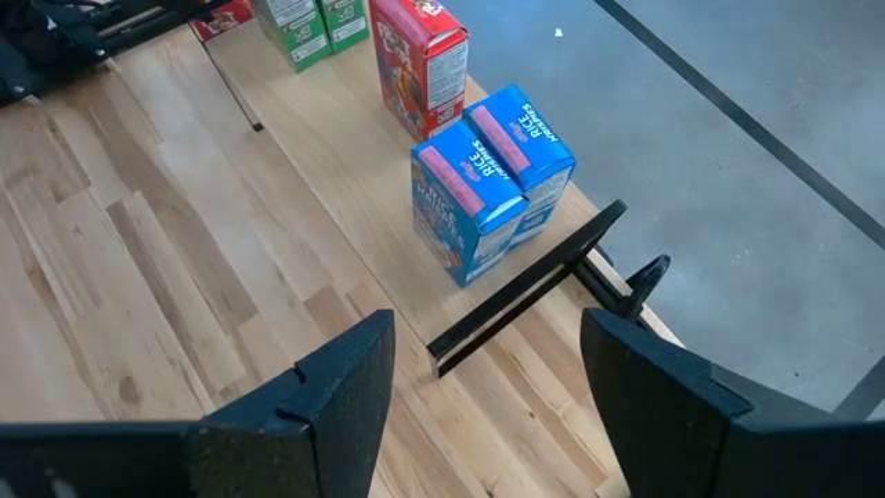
With respect to the gripper tips, the lateral displacement of the green box at 346,21 is 0.11 m left.
To face the green box at 346,21 head-on, the arm should shift in its camera frame up.
Along where the gripper points, the separation between its tips and the blue cereal box at 468,201 is 0.16 m.
